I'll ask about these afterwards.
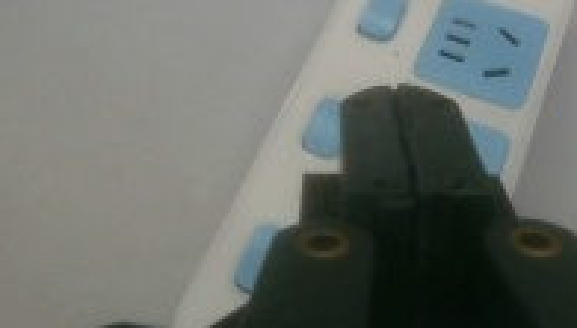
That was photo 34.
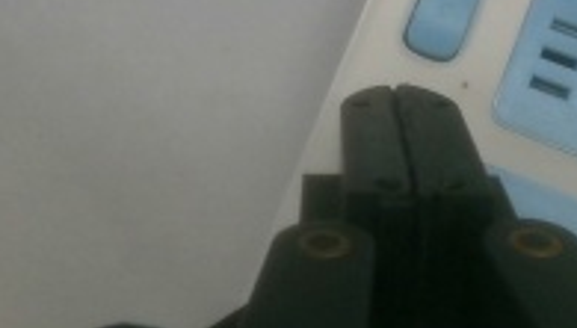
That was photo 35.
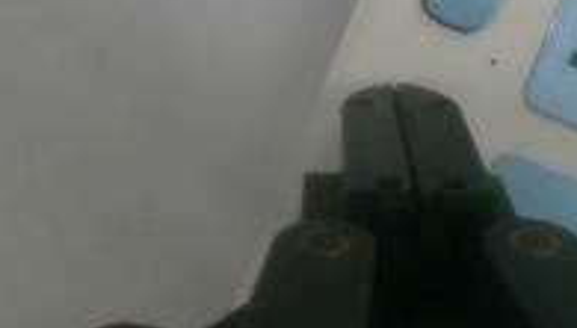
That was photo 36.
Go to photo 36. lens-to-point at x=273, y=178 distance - 14.4 cm.
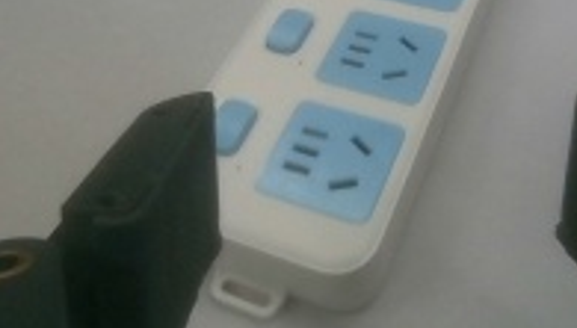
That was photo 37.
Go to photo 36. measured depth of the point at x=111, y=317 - 15.2 cm.
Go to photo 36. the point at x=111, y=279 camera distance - 15.1 cm.
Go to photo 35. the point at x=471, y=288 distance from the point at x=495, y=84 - 6.1 cm.
